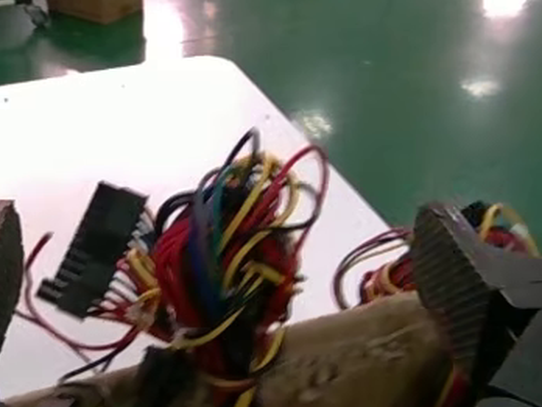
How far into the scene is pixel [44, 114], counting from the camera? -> about 86.6 centimeters
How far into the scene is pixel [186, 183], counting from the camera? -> about 76.1 centimeters
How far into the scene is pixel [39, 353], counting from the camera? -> about 54.5 centimeters
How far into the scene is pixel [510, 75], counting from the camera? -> about 267.5 centimeters
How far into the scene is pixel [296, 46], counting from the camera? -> about 280.0 centimeters
